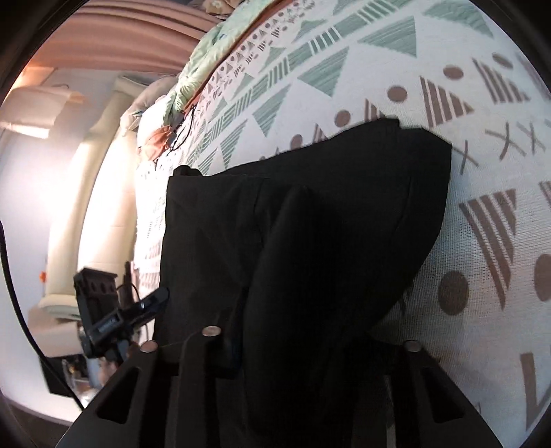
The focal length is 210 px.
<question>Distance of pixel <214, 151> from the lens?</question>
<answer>Roughly 31.4 cm</answer>
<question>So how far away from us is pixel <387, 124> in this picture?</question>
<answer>Roughly 9.5 cm</answer>
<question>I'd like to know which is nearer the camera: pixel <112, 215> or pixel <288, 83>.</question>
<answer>Pixel <288, 83></answer>
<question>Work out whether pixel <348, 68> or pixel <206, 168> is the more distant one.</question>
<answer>Pixel <206, 168></answer>
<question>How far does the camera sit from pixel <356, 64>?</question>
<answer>Roughly 12.4 cm</answer>
